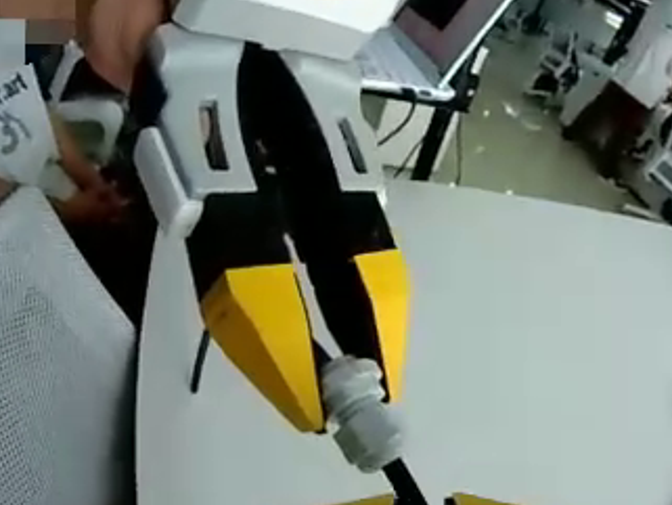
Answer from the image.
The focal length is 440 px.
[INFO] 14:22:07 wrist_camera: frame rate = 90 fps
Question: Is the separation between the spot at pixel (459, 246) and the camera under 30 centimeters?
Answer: Nope

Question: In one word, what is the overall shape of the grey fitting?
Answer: Cylindrical

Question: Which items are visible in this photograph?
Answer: The photograph shows a gripper with yellow tips, a grey ribbed fitting, black cables, a white table, a laptop, a mesh chair and parts of people.

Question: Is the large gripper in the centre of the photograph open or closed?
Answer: The gripper is closed on an object held between its tips.

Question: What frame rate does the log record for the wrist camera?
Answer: The log records a frame rate of 90 fps.

